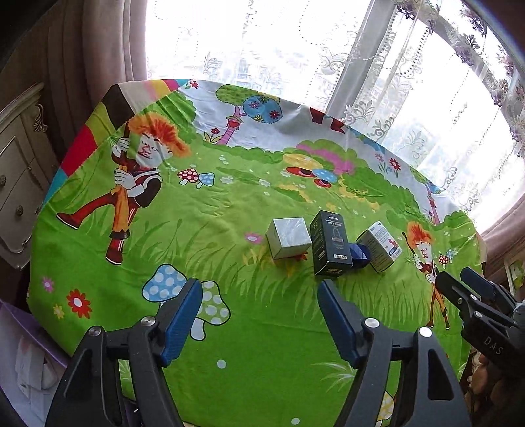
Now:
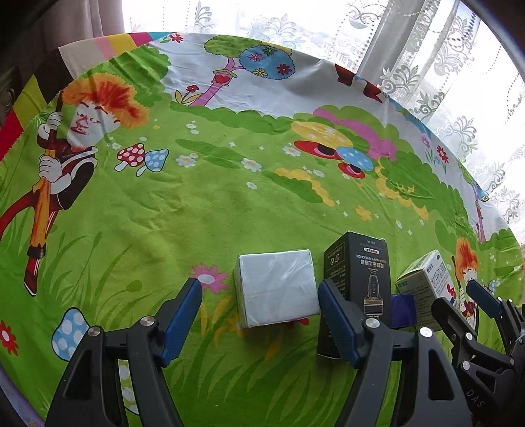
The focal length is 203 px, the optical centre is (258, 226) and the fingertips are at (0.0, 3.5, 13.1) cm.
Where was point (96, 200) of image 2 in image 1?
[171, 201]
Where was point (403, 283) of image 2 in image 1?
[360, 241]
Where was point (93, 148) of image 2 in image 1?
[156, 169]
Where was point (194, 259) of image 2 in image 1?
[244, 230]
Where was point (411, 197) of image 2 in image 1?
[365, 196]
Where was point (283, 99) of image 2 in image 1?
[275, 138]
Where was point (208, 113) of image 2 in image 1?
[230, 150]
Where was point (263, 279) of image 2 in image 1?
[285, 229]
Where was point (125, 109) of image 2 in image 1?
[174, 143]
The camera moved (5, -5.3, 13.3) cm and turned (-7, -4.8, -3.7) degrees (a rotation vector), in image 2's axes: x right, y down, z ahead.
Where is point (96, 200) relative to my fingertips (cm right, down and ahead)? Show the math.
In image 1: (171, 201)
Lens distortion: too large to triangulate
Depth ≈ 14.1 cm
Right of the camera ≈ -14.9 cm
Down from the camera ≈ -2.4 cm
Offset = (right, down, depth) − fingertips = (-14.9, -2.4, 14.1) − (0.0, 3.5, 13.1) = (-14.9, -5.9, 1.0) cm
Between the fingers? no
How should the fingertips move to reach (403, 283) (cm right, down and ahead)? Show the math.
In image 1: (360, 241)
Lens distortion: too large to triangulate
Depth ≈ 14.5 cm
Right of the camera ≈ 13.3 cm
Down from the camera ≈ 5.2 cm
Offset = (right, down, depth) − fingertips = (13.3, 5.2, 14.5) − (0.0, 3.5, 13.1) = (13.3, 1.7, 1.4) cm
Between the fingers? no
